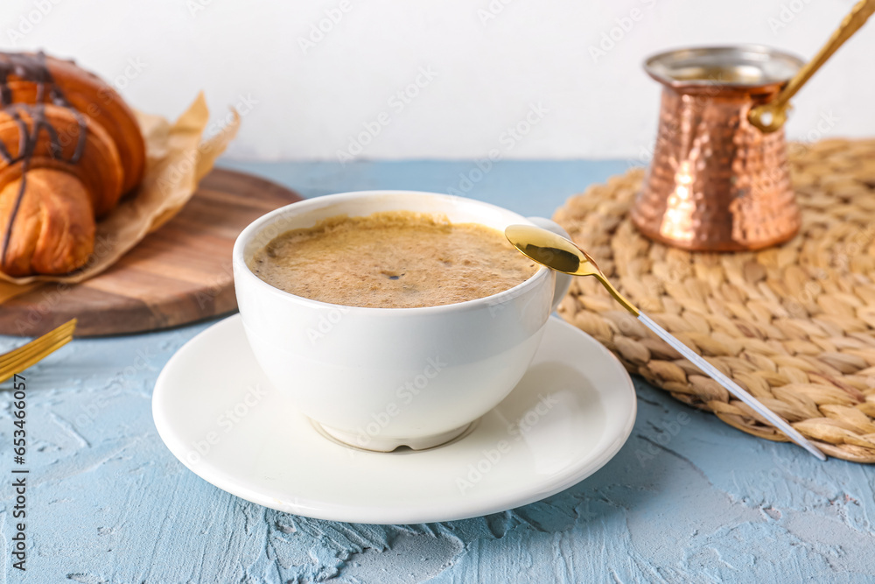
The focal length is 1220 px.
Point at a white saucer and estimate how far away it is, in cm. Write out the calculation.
Position in the image: (394, 483)
Edge pixels: (159, 431), (628, 434)
Size in pixels = sqrt((628 - 159)^2 + (434 - 431)^2) = 469 px
Real size: about 15.2 cm
Distance = focal length * real size / size in pixels = 1220 * 15.2 / 469 = 39.5 cm
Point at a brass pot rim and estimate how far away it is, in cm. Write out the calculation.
Position in the image: (724, 62)
Edge pixels: (643, 66), (804, 62)
Size in pixels = sqrt((804 - 643)^2 + (66 - 62)^2) = 161 px
Real size: about 7.4 cm
Distance = focal length * real size / size in pixels = 1220 * 7.4 / 161 = 56.1 cm
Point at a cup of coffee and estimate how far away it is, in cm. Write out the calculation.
Position in the image: (391, 312)
Edge pixels: (236, 293), (543, 325)
Size in pixels = sqrt((543 - 236)^2 + (325 - 293)^2) = 309 px
Real size: about 9.9 cm
Distance = focal length * real size / size in pixels = 1220 * 9.9 / 309 = 39.1 cm
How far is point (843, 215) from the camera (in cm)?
57.6
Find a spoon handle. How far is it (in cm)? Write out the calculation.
Position in the image: (731, 386)
Edge pixels: (638, 314), (825, 458)
Size in pixels = sqrt((825 - 638)^2 + (458 - 314)^2) = 236 px
Real size: about 8.0 cm
Distance = focal length * real size / size in pixels = 1220 * 8.0 / 236 = 41.4 cm
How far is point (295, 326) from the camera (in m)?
0.375
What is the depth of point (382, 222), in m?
0.450
